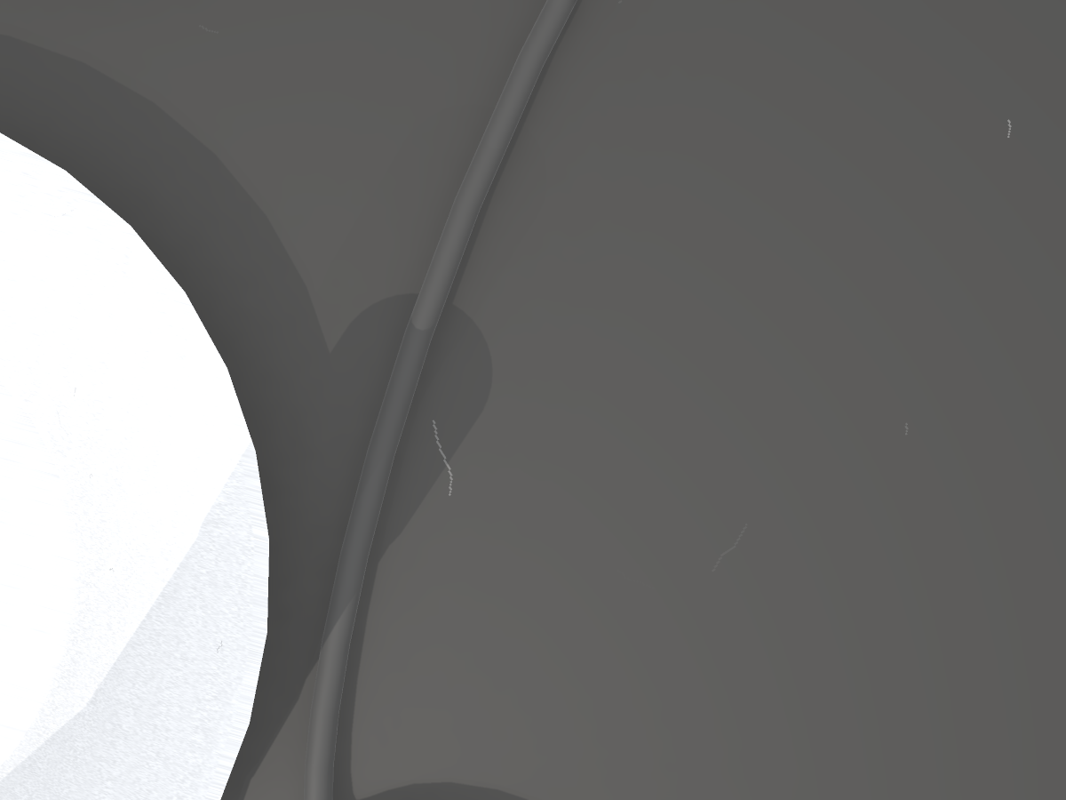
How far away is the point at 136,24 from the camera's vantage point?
0.25m

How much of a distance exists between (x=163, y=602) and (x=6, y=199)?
9.7 centimetres

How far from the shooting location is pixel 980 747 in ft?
0.78

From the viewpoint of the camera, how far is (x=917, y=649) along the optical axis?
9.44 inches

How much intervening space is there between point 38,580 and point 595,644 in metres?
0.13

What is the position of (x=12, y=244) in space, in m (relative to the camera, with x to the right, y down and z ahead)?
(-0.118, -0.035, 0.235)

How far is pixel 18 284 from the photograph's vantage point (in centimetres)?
23.6

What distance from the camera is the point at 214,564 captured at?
8.93 inches

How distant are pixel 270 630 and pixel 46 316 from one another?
0.09 m

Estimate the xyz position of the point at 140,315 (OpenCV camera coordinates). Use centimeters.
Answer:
(-8.7, -1.9, 23.1)

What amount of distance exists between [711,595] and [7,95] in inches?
8.12

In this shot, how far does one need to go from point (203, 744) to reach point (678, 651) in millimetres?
107

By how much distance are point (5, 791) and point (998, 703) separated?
0.739ft

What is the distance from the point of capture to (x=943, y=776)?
23.7 cm

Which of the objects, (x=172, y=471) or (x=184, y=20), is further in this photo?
(x=184, y=20)

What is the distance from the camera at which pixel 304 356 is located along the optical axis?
24.6cm

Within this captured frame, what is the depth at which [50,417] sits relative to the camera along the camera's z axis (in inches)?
9.39

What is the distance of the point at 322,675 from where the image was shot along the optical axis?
23.3cm

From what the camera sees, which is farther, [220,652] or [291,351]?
[291,351]

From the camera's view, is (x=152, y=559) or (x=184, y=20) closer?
(x=152, y=559)

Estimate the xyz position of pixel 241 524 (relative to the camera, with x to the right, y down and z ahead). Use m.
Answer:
(-0.063, 0.027, 0.226)
